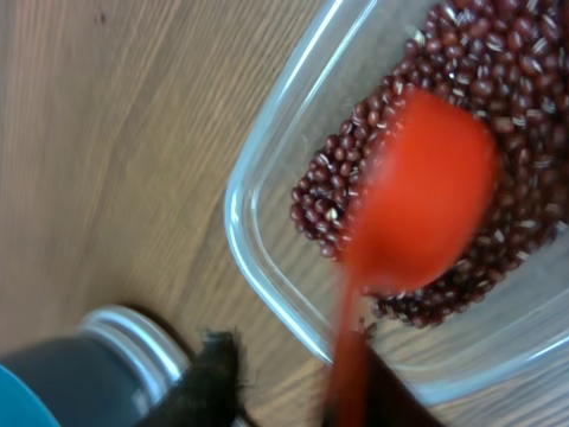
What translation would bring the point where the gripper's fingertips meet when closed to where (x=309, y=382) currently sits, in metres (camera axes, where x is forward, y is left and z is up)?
(0.168, -0.014, -0.081)

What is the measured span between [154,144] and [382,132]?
0.178 metres

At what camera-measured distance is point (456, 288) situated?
0.497 ft

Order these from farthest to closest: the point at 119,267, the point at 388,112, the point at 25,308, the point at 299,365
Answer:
the point at 25,308, the point at 119,267, the point at 299,365, the point at 388,112

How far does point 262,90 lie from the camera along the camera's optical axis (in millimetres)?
217

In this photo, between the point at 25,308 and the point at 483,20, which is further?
the point at 25,308

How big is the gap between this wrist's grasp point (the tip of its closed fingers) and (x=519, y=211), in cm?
9.9

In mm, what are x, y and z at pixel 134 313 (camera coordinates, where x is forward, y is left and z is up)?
(335, 128, -86)

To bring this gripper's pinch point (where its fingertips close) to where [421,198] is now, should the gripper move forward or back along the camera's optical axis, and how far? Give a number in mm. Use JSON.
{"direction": "forward", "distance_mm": 35}

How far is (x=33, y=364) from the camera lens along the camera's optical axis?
0.271m

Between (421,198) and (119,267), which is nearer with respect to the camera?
(421,198)

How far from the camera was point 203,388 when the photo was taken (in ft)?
0.213

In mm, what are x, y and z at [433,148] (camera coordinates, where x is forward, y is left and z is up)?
(133, -52, 23)

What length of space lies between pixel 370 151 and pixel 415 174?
33mm

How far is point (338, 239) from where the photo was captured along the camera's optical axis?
6.88 inches

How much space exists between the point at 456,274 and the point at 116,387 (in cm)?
25.3

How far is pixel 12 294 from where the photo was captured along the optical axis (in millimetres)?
486

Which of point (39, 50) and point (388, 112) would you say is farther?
point (39, 50)

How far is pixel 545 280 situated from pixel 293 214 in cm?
11.8

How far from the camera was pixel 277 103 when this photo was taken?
21.4 centimetres

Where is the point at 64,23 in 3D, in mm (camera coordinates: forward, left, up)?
(290, 164, 142)

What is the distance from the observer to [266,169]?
231 millimetres

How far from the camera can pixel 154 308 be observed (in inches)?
13.08

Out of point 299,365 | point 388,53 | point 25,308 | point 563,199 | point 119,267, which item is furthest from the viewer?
point 25,308

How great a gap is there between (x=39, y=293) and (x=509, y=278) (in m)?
0.471

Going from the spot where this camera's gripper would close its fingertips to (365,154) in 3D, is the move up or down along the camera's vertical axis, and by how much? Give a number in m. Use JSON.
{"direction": "up", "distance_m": 0.059}

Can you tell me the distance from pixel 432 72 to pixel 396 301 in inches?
3.75
